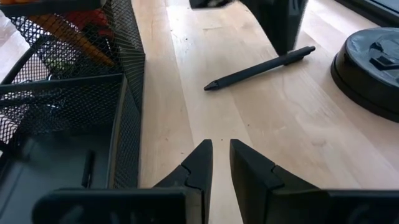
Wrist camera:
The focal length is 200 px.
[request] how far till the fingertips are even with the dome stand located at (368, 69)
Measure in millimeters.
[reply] Around 89 mm
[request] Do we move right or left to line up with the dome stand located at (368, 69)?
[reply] Right
